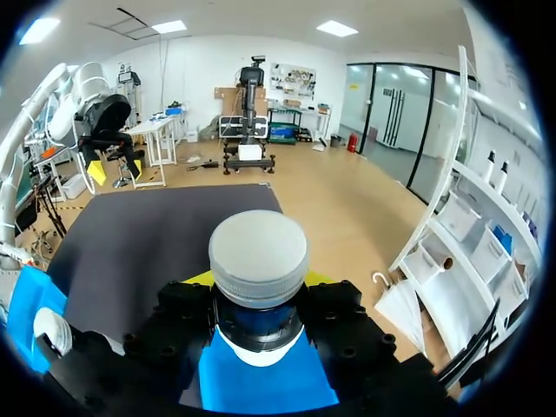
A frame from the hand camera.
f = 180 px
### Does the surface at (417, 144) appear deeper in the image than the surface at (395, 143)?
no

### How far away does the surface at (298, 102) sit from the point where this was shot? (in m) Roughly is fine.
3.8 meters

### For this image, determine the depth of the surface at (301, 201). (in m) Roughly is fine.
2.0 meters

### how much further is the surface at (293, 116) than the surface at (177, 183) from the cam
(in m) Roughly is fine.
1.7 meters

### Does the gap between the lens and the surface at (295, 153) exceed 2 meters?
yes

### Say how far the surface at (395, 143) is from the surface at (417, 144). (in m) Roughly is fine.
0.5 meters

